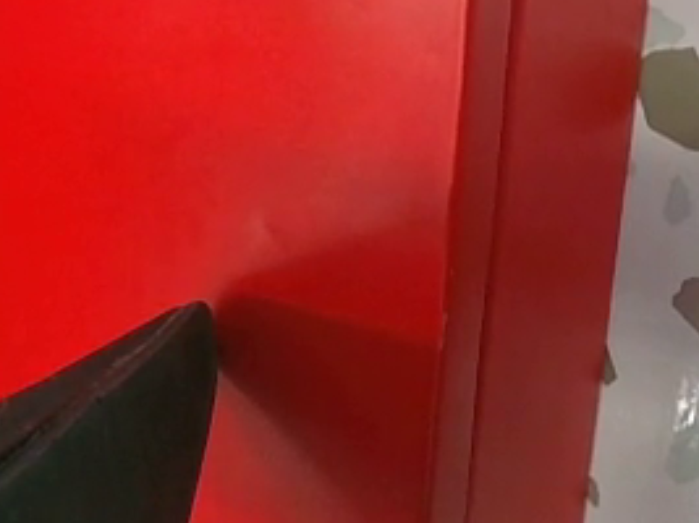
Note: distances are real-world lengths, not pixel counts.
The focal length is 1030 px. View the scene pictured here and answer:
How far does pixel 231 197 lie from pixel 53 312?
0.141 ft

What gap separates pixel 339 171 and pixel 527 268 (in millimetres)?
35

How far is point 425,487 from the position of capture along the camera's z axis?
0.139 meters

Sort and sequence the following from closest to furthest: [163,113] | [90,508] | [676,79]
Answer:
[90,508]
[163,113]
[676,79]

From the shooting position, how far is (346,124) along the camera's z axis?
0.135 m

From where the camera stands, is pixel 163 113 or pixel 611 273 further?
pixel 611 273

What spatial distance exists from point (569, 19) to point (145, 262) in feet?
0.238

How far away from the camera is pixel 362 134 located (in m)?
0.134

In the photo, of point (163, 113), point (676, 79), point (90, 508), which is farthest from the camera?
point (676, 79)

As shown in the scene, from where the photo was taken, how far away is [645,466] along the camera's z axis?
0.637 feet

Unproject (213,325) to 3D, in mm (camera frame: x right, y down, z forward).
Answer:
(-19, 9, 154)

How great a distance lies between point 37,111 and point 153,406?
0.198ft

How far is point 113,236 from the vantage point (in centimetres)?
16.2

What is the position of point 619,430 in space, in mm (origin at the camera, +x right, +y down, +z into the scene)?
(52, 33, 196)

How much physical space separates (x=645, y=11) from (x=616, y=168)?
0.094 ft

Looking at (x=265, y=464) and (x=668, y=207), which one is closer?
(x=265, y=464)

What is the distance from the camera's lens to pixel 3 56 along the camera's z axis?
16.8 centimetres

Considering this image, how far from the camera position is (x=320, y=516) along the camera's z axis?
0.491ft

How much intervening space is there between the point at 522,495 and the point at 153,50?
0.091 metres

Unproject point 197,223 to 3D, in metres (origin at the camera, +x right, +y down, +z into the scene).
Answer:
(-0.021, -0.006, 0.152)

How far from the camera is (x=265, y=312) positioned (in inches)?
5.83

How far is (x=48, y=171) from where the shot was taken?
0.167 meters

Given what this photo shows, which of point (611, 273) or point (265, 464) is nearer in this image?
point (265, 464)
